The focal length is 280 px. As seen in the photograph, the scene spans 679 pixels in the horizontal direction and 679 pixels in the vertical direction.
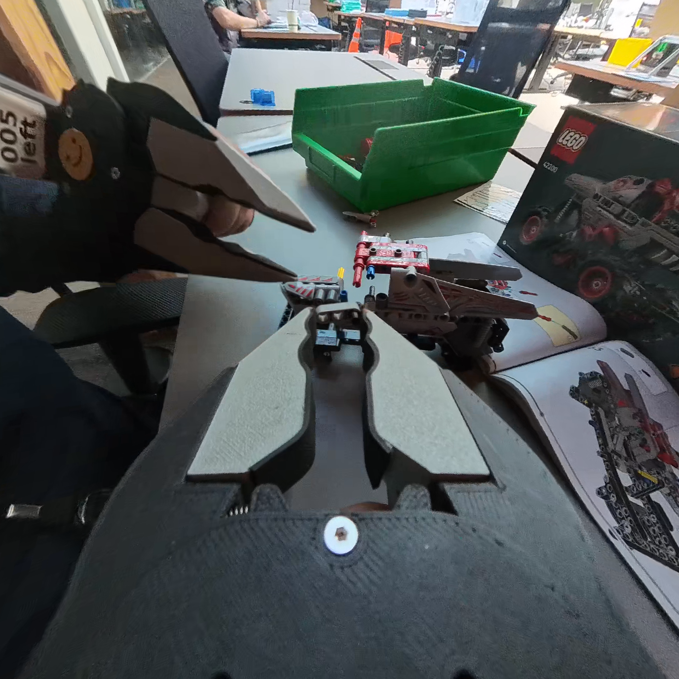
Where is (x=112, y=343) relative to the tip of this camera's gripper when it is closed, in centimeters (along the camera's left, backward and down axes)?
(31.3, -24.0, 1.9)

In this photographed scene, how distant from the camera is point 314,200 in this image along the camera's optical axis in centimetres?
42.1

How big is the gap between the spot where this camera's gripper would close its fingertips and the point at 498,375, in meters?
0.149

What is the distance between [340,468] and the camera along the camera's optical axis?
18.6 centimetres

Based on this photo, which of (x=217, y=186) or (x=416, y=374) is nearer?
(x=416, y=374)

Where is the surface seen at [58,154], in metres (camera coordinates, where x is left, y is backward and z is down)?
(0.163, -0.165, -0.107)

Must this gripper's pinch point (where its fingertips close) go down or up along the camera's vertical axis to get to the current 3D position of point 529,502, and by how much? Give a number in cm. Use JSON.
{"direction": "down", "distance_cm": 4.8}

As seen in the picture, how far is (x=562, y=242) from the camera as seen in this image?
274mm

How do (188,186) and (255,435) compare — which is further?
(188,186)

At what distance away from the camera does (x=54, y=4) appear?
106.54 inches

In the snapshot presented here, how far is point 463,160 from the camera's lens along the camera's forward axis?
41.4 cm

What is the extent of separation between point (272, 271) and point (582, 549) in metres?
0.152

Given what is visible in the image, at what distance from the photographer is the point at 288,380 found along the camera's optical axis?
90mm

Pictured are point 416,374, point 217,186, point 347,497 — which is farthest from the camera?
point 347,497

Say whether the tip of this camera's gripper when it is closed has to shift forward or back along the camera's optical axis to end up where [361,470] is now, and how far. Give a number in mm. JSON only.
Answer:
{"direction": "forward", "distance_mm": 33}

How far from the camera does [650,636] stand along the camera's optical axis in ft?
0.459

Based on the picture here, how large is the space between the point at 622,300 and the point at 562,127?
0.162 metres

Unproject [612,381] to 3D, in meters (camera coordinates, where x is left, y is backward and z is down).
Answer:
(-0.207, -0.216, 0.032)

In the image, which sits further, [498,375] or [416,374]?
[498,375]

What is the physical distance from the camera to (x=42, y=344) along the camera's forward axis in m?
0.230

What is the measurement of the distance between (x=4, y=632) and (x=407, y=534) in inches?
9.36

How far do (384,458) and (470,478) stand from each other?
0.063 feet

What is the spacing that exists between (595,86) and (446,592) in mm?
2610

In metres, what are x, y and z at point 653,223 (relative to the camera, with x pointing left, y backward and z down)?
(-0.231, -0.209, -0.085)

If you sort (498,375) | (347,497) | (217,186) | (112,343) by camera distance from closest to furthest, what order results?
(217,186)
(347,497)
(498,375)
(112,343)

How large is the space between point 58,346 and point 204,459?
1.394 ft

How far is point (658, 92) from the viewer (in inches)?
51.42
